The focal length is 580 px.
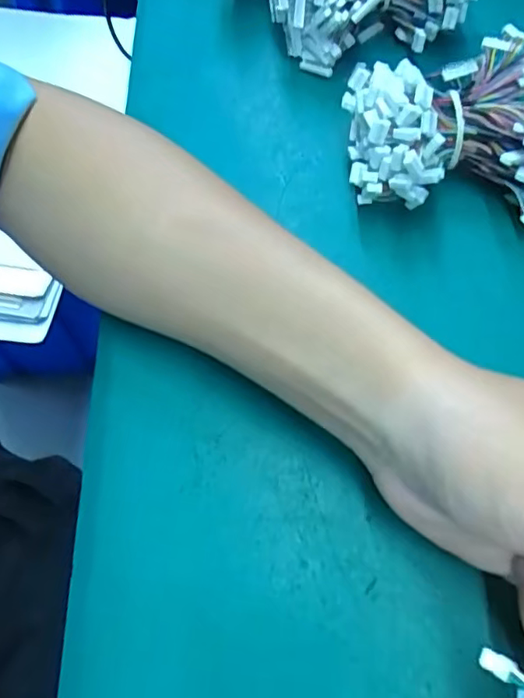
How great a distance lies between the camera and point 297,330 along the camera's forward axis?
0.713 ft

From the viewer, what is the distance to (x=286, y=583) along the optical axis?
0.238 meters

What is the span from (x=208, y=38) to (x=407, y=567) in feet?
1.217

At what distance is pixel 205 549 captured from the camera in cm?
24.4

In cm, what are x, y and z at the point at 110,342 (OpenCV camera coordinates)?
(-7.3, -0.4, 28.2)

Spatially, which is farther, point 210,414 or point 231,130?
point 231,130

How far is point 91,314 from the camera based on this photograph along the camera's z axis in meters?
0.925

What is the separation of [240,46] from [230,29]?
0.086 feet

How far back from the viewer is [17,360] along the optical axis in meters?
1.013

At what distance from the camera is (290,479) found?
25.4 cm

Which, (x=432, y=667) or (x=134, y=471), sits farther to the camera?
(x=134, y=471)

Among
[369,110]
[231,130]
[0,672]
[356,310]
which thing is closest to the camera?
[356,310]

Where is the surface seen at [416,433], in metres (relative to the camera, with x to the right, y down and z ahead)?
(0.049, 0.026, 0.187)

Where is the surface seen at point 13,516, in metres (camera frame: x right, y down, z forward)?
(-0.146, 0.097, 0.355)

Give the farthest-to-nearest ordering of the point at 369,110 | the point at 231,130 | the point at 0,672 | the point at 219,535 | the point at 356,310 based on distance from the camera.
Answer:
the point at 231,130
the point at 0,672
the point at 369,110
the point at 219,535
the point at 356,310

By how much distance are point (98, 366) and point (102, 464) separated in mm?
47

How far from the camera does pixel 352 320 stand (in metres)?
0.212

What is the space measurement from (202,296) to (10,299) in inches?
21.42

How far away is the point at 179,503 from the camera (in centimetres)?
25.2

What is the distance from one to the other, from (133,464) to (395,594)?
0.119 m

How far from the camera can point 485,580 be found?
0.762 feet

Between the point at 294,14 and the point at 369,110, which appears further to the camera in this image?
the point at 294,14

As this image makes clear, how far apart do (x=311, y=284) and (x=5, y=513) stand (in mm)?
248
